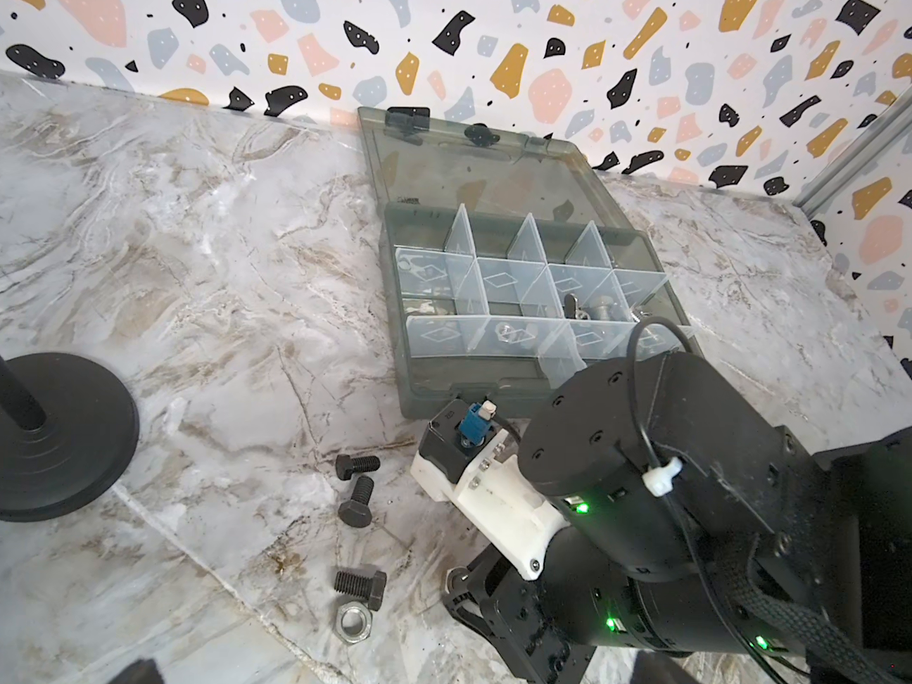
If the gripper moves right, does it get farther from the black round-based stand at (36, 441)? True or false?
True

Is advancing the gripper 10cm enough to take its fingertips past the black round-based stand at (36, 441)? True or false?
False

